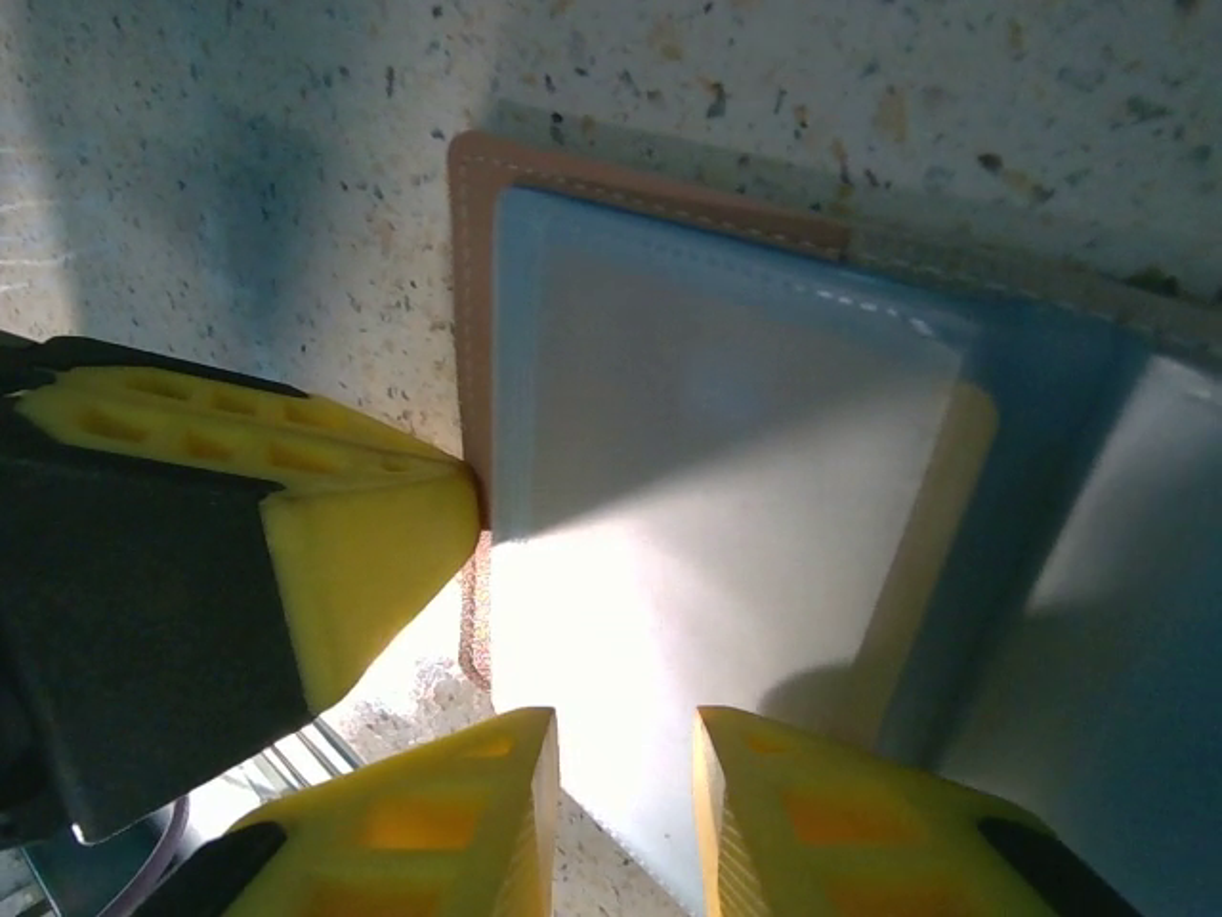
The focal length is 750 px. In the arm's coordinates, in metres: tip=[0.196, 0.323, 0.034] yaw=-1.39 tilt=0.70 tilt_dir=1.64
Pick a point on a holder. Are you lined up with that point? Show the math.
Holder: at (726, 419)
Spot straight below the gripper: (670, 703)
Error right in the image ~ 0.008 m
Error up in the image ~ 0.041 m
Image right, in the arm's axes = (cos(yaw), sin(yaw)) = (cos(-1.39), sin(-1.39)) = (0.180, -0.984)
Image up, in the arm's axes = (-sin(yaw), cos(yaw)) = (0.984, 0.180)
Move = error right * image right + error up * image up = 0.008 * (0.180, -0.984) + 0.041 * (0.984, 0.180) = (0.042, 0.000) m
Target = tip + move = (0.196, 0.323) + (0.042, 0.000) = (0.238, 0.323) m
Length of the move = sqrt(0.042**2 + 0.000**2) = 0.042 m
Lined up (within 0.02 m)? 0.042 >= 0.02, so no
